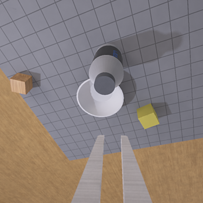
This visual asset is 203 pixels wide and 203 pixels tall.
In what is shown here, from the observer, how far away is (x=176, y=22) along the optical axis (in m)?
0.27

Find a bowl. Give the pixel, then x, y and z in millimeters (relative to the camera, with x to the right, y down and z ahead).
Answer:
(99, 101), at (-5, -1, 377)

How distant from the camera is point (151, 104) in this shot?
373mm

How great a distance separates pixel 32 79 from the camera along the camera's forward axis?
0.36 m

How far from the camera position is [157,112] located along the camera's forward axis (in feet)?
1.26

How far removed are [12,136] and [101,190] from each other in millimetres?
1201

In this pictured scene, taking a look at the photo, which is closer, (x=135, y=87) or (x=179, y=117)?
(x=135, y=87)

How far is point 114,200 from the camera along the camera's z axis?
6.572 feet

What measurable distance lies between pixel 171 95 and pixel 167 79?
4.6 centimetres

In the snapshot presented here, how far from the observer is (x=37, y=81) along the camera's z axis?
366mm

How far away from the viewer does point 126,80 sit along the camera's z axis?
34.4 centimetres

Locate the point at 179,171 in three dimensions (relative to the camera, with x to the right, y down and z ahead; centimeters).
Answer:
(80.1, 72.6, 154.4)

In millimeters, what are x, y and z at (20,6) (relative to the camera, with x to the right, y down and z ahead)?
(-147, -172, 282)

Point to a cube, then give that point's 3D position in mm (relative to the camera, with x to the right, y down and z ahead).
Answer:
(147, 116), at (107, 34, 347)

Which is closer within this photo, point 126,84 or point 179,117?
point 126,84

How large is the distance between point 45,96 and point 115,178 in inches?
63.51

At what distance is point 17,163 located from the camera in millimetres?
1696

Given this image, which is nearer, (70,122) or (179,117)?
(179,117)

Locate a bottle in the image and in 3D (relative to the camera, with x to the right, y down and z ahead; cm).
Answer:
(106, 68), at (0.8, -4.7, 22.1)

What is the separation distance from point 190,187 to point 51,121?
1.94 m
